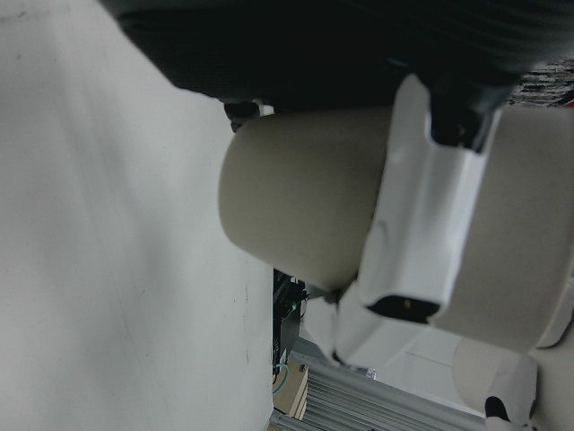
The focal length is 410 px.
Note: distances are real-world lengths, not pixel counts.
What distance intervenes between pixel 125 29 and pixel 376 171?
0.064 meters

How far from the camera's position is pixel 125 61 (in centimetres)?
35.5

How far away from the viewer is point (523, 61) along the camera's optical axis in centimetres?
6.4

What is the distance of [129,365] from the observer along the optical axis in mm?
476

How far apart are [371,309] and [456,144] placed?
0.120 ft

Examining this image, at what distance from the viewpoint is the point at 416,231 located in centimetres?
7.8

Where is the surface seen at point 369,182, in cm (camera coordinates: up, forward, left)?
(0.8, 10.3, -2.0)

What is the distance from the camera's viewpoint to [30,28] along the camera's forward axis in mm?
271

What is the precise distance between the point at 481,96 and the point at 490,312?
49 mm

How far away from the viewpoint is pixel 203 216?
55.2 cm

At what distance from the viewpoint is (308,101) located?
0.334ft

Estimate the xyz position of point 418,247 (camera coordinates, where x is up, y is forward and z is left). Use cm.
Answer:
(-0.6, 7.9, -2.5)

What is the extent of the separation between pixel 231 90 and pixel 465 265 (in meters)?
0.066

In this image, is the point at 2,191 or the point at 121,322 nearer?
the point at 2,191

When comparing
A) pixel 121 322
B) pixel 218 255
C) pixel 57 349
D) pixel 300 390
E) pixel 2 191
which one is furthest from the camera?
pixel 300 390

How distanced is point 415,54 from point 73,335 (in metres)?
0.401

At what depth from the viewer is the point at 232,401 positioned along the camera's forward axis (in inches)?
34.04

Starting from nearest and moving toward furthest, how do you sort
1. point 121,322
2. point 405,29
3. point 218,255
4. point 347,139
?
point 405,29
point 347,139
point 121,322
point 218,255

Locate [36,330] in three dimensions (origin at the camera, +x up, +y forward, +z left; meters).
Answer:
(-0.096, 0.338, 0.206)

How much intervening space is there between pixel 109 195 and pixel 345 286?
0.323 m

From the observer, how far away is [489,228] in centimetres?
9.0

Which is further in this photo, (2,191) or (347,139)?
(2,191)

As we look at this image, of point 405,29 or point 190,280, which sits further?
point 190,280
